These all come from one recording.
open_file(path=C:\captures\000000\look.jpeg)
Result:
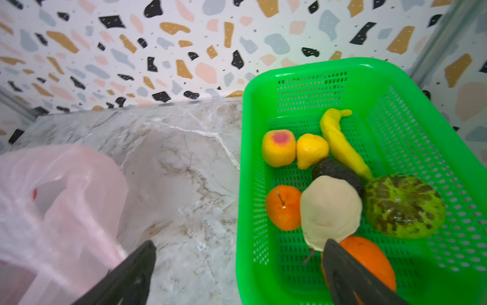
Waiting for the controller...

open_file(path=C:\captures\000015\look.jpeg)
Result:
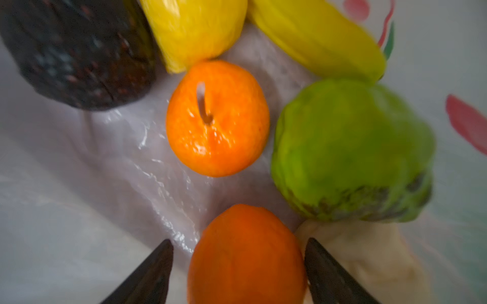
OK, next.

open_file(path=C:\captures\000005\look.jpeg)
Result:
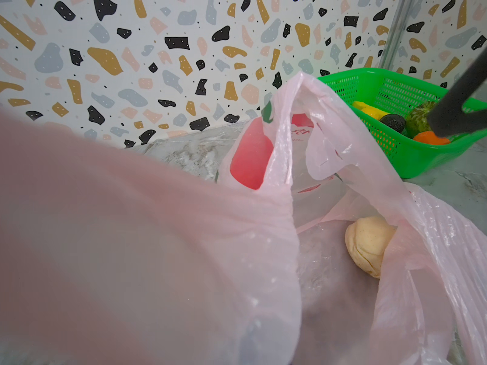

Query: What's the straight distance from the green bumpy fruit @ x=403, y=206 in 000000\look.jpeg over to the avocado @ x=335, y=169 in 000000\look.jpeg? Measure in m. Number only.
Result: 0.080
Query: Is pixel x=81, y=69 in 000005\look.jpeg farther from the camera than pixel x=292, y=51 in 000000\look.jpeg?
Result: Yes
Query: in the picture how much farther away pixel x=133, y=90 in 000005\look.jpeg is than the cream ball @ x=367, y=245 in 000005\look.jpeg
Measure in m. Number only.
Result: 0.286
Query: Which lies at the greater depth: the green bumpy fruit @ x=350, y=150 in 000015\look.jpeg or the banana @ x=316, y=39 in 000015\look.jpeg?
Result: banana
